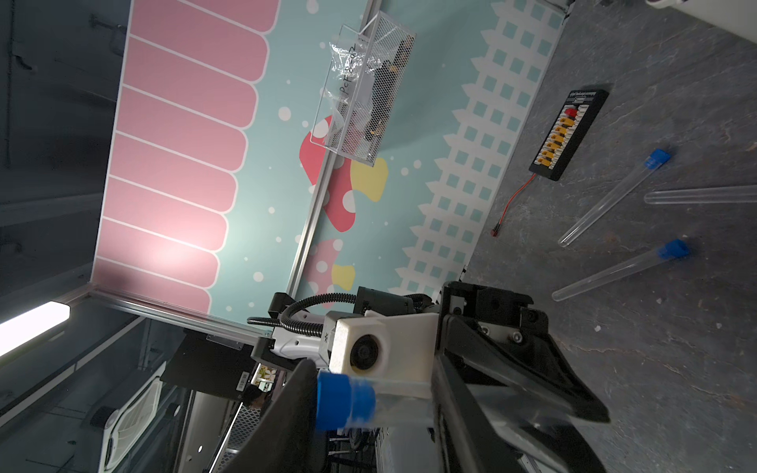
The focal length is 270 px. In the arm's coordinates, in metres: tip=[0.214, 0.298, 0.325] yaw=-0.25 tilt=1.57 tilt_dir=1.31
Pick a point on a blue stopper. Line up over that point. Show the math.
Blue stopper: at (344, 399)
Going straight down, the gripper lands at: (374, 380)
Error right in the image: about -0.002 m
Error up in the image: about -0.008 m
Image right, in the arm's axes = (cos(yaw), sin(yaw)) = (cos(-0.25), sin(-0.25)) = (0.969, -0.247)
Image up, in the arm's axes = (-sin(yaw), cos(yaw)) = (0.247, 0.969)
Move = error right * image right + error up * image up = -0.002 * (0.969, -0.247) + (-0.008) * (0.247, 0.969) = (-0.004, -0.007) m
Target = tip + move = (0.214, 0.298) + (-0.004, -0.007) = (0.210, 0.291) m
Length of the move = sqrt((-0.004)^2 + (-0.007)^2) = 0.008 m
Lined up to begin with (within 0.02 m)? 0.008 < 0.02, so yes
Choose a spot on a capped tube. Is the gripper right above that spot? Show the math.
Capped tube: at (606, 203)
Going straight down, the gripper lands at: (374, 380)
Error right in the image: about 0.065 m
Error up in the image: about 0.279 m
Image right, in the arm's axes = (cos(yaw), sin(yaw)) = (cos(-0.25), sin(-0.25)) = (0.969, -0.247)
Image up, in the arm's axes = (-sin(yaw), cos(yaw)) = (0.247, 0.969)
Move = error right * image right + error up * image up = 0.065 * (0.969, -0.247) + 0.279 * (0.247, 0.969) = (0.132, 0.254) m
Target = tip + move = (0.214, 0.298) + (0.132, 0.254) = (0.346, 0.552) m
Length of the move = sqrt(0.132^2 + 0.254^2) = 0.286 m
Lined up (within 0.02 m)? 0.286 >= 0.02, so no
